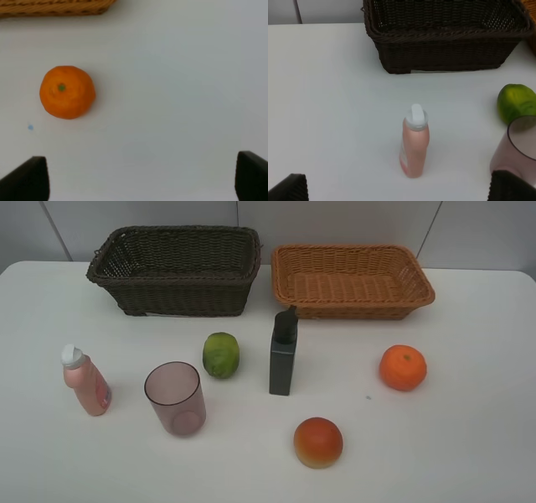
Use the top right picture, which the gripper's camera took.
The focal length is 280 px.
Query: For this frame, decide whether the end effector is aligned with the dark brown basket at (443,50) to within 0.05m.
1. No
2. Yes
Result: 1. No
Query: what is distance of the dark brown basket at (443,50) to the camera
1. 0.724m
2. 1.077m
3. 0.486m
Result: 3. 0.486m
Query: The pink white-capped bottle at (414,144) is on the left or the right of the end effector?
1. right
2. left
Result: 1. right
